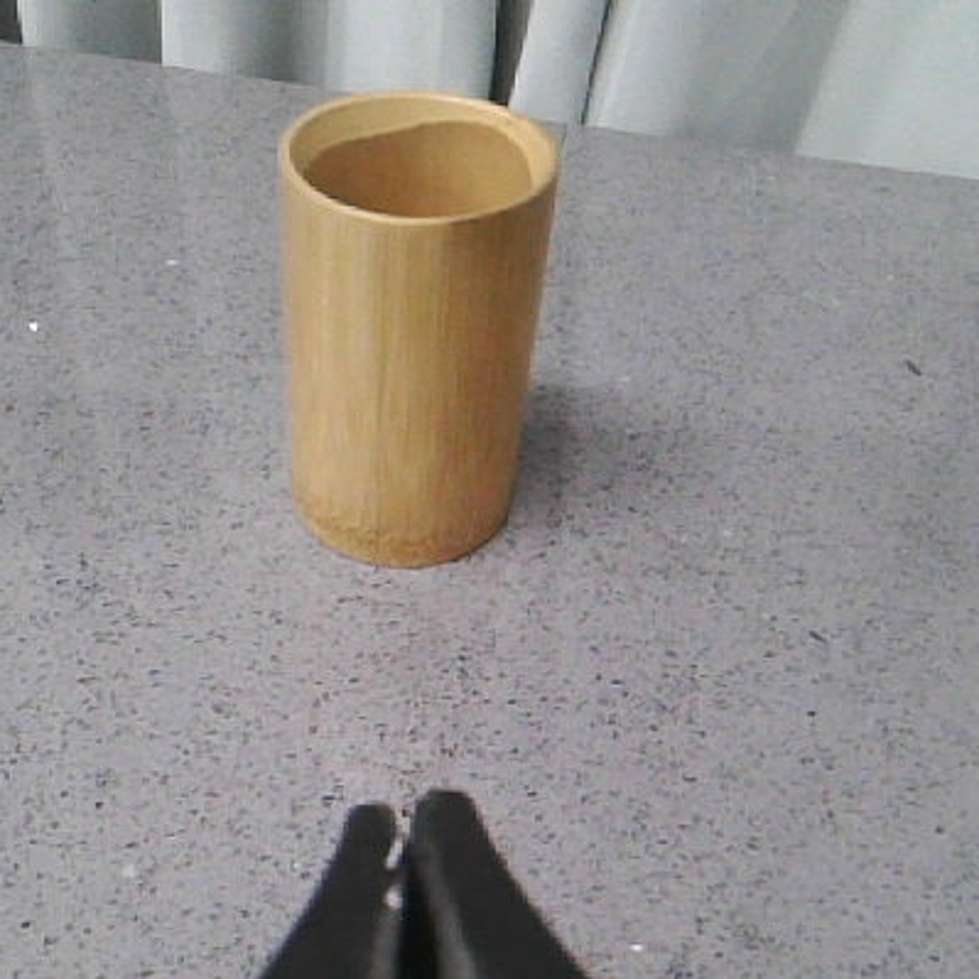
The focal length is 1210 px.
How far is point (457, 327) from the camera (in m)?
0.34
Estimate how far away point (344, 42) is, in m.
0.68
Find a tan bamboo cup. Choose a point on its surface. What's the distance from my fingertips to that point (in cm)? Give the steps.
Where the fingertips would meet: pixel (433, 891), depth ≈ 11.7 cm
Tan bamboo cup: pixel (418, 195), depth ≈ 38.6 cm
Forward = object depth - fingertip depth = 38.6 - 11.7 = 26.9 cm
Right of the fingertips ≈ 0.2 cm
Down from the fingertips ≈ -14.8 cm
Distance = √(forward² + right² + down²) = √(26.9² + 0.2² + (-14.8)²) = 30.7 cm
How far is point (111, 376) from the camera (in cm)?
47.4
